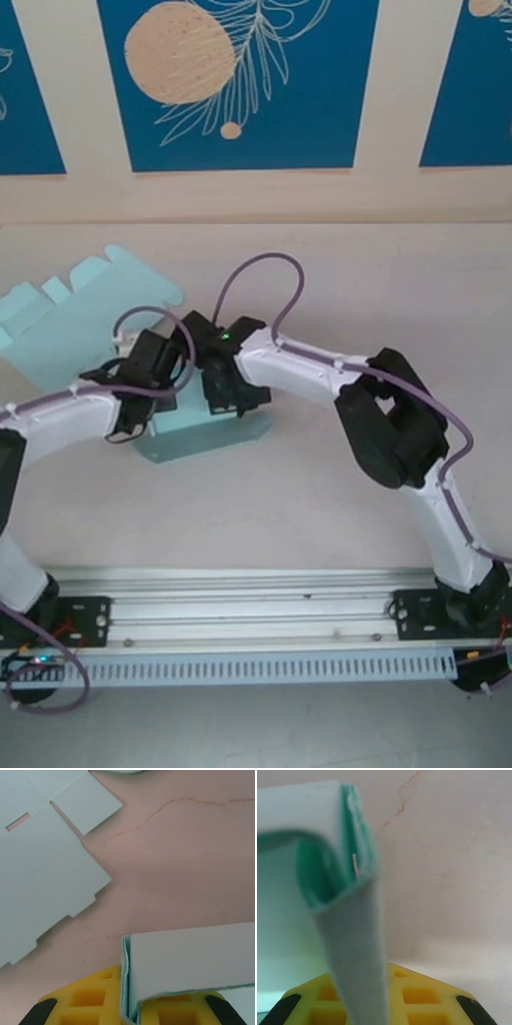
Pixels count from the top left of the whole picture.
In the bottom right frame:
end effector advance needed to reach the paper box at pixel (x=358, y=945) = 0.6 cm
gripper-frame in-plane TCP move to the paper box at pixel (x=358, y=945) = left 0.9 cm, up 1.0 cm
